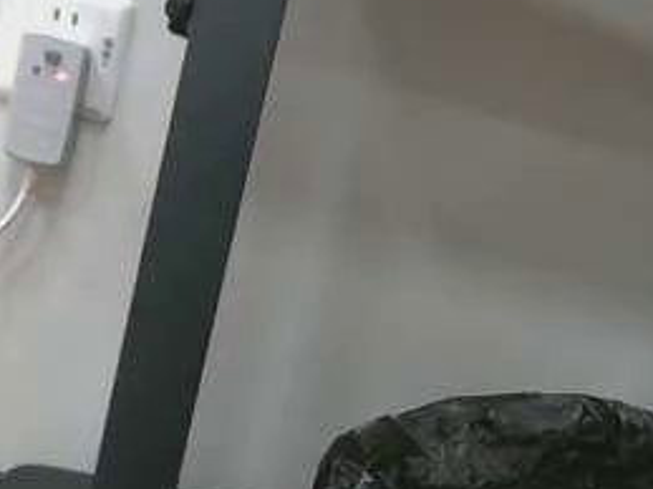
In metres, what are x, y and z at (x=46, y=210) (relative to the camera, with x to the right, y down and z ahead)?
(-0.206, -0.024, 0.731)

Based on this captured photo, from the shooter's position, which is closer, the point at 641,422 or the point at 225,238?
the point at 641,422

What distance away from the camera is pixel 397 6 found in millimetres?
739

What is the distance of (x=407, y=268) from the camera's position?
0.79m

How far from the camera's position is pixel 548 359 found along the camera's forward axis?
82.2 cm

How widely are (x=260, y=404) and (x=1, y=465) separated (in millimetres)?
214

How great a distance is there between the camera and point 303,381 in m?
0.79

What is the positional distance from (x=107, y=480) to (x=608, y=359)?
0.50 m

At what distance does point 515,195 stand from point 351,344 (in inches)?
6.73

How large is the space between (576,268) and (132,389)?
45.4cm

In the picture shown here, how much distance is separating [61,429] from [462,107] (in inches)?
15.64

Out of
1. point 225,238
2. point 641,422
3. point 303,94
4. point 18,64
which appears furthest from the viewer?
point 303,94

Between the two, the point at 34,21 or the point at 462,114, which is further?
the point at 462,114

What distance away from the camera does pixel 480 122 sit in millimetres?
767

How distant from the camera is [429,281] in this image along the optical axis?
79.0 cm

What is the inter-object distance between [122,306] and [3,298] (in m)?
0.09

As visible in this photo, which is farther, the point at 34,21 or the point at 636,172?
the point at 636,172

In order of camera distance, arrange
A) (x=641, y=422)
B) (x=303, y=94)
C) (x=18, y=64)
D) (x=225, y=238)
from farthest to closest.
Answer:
(x=303, y=94) > (x=18, y=64) > (x=225, y=238) > (x=641, y=422)

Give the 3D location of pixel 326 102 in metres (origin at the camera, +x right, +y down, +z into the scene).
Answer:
(-0.001, -0.102, 0.746)

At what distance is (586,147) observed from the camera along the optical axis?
0.78m

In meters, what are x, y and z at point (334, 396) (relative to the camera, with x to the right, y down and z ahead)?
(0.005, 0.124, 0.800)

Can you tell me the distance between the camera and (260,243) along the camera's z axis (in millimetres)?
762

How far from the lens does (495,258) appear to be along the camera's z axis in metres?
0.79
